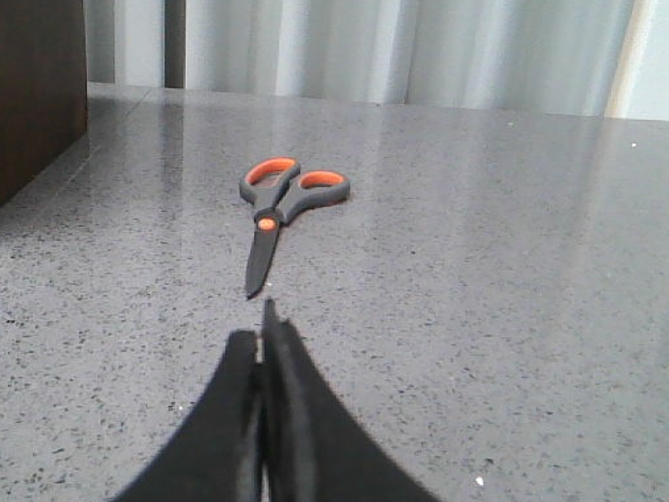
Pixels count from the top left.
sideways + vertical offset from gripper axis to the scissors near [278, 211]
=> 1.1 cm to the right, 8.6 cm down.
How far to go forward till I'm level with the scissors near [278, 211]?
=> 29.8 cm.
